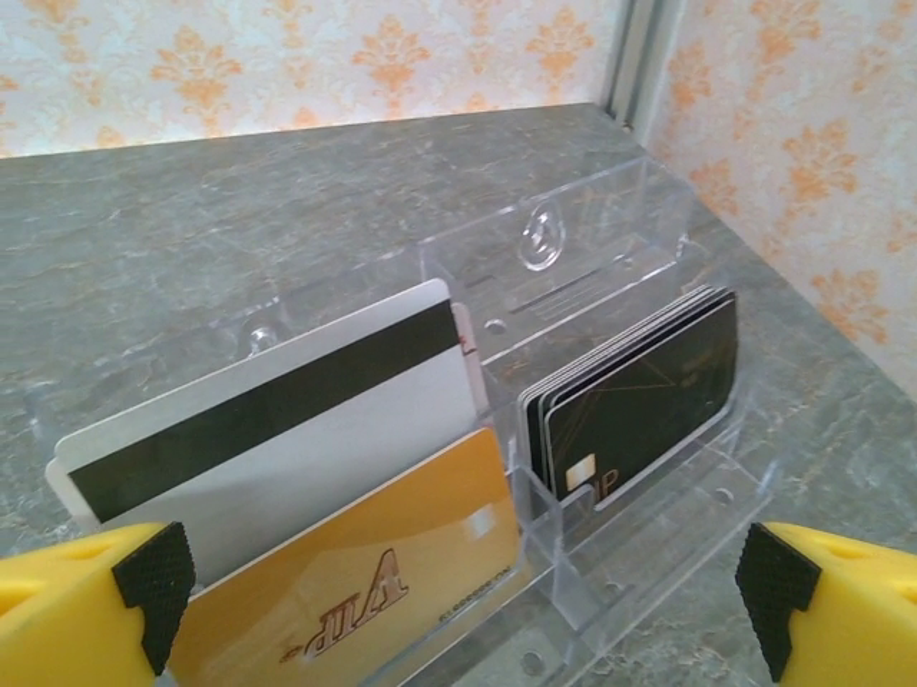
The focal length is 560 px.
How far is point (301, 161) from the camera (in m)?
0.38
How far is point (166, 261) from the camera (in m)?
0.30
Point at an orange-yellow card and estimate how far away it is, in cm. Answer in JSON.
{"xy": [346, 594], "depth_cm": 13.0}
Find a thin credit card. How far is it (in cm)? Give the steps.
Location: (247, 454)
Edge pixels: (90, 530), (466, 368)
Span in pixels = √((466 − 90)² + (530 − 368)²) = 409 px
Physical span ≈ 8.5 cm
Distance from the camera = focal length × physical span / span in pixels = 560 × 8.5 / 409 = 11.6 cm
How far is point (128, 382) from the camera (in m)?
0.24
